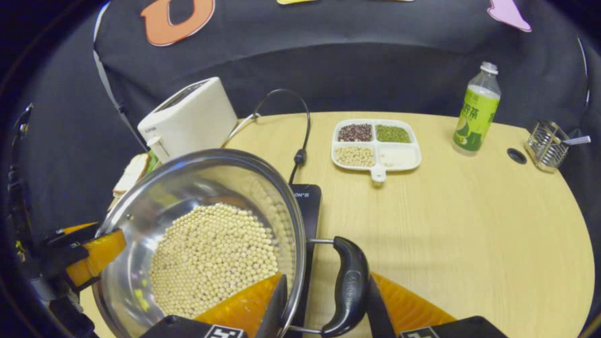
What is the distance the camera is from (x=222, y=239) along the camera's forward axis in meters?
0.21

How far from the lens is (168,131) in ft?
1.07

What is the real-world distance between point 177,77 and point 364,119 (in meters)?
0.59

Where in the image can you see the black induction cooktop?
(304,216)

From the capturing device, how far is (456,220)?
0.24 metres

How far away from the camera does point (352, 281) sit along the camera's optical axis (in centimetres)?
10.6

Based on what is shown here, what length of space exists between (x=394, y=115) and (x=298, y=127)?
0.23 metres

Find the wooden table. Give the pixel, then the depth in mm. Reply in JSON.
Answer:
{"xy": [485, 229], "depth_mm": 214}

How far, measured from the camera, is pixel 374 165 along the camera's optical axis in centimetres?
32.9

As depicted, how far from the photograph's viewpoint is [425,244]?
0.23m

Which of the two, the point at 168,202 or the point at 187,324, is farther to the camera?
the point at 168,202

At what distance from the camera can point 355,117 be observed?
0.48 m

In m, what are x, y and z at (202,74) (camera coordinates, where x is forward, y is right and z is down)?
(0.555, -0.304, -0.334)

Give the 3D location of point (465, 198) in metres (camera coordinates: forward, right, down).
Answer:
(0.263, 0.258, 0.045)

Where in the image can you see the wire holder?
[547,144]

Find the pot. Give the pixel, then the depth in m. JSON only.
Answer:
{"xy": [198, 229], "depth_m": 0.222}

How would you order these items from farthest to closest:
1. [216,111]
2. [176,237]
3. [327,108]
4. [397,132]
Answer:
[327,108] → [216,111] → [397,132] → [176,237]

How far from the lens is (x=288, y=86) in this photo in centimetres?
57.5

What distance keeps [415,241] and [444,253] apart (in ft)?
0.15

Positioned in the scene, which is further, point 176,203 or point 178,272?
point 176,203

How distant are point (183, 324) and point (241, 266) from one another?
12.7 centimetres

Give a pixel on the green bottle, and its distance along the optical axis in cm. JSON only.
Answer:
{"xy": [475, 115], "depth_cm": 26.8}
